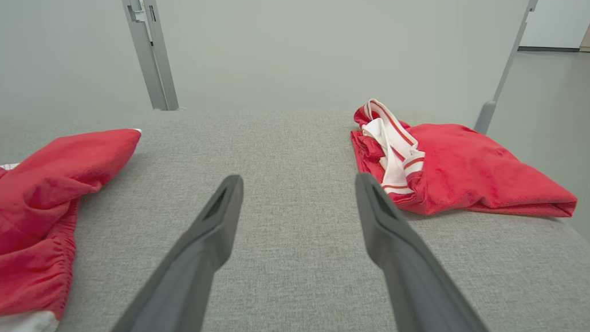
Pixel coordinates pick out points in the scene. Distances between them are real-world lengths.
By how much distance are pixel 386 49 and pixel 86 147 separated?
74.3cm

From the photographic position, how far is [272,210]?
265 mm

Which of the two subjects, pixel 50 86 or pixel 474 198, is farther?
pixel 50 86

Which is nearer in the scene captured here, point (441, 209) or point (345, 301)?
point (345, 301)

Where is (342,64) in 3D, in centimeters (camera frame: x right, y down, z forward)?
(13.2, -28.1, 78.3)

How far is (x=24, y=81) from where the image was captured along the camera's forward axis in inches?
28.01

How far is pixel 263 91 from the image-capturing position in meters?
0.800

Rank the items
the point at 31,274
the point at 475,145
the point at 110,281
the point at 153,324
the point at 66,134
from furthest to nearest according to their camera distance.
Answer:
1. the point at 66,134
2. the point at 475,145
3. the point at 110,281
4. the point at 31,274
5. the point at 153,324

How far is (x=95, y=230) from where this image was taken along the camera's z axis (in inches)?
9.35

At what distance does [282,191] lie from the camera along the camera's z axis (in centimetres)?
28.8

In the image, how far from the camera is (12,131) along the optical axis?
15.27 inches

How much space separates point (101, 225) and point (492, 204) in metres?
0.362

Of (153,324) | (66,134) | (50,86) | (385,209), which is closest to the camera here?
(153,324)

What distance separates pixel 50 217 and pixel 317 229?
0.699ft

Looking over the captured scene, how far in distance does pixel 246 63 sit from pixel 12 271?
682 millimetres

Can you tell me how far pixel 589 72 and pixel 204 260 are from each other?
3.500 meters

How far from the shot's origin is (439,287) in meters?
0.064

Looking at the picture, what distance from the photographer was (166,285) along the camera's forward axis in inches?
2.50

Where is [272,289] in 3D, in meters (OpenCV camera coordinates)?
(-0.016, 0.089, 0.205)

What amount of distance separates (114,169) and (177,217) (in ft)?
0.269

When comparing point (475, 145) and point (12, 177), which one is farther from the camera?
point (475, 145)

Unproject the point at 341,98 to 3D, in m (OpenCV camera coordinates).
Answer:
(0.137, -0.199, 0.838)

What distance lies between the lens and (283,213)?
0.264 m
